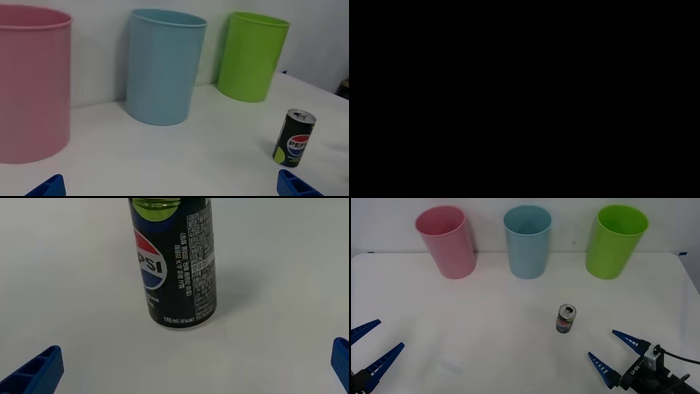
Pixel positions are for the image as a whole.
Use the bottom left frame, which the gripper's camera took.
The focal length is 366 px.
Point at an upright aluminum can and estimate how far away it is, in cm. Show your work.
Position in the image: (173, 247)
Endpoints: (136, 250), (213, 244)
Apparent span = √((213 − 136)² + (250 − 244)²) = 77 px
True span ≈ 5.2 cm
Depth = focal length × true span / apparent span = 366 × 5.2 / 77 = 24.7 cm
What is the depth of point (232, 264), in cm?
33.1
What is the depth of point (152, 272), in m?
0.241
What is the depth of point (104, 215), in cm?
45.1
